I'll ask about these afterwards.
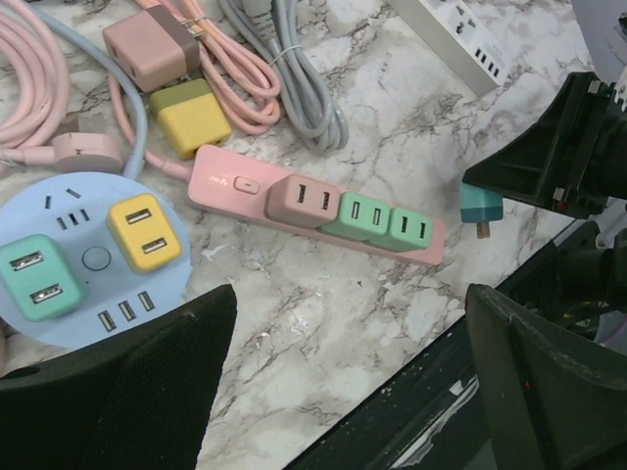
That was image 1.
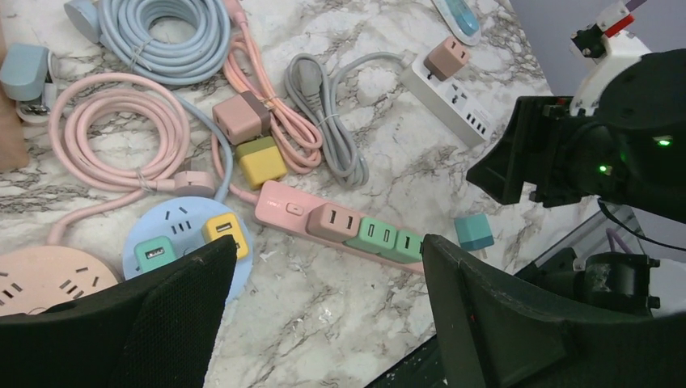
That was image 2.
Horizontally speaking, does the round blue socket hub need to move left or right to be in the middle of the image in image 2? right
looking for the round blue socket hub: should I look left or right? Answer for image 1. left
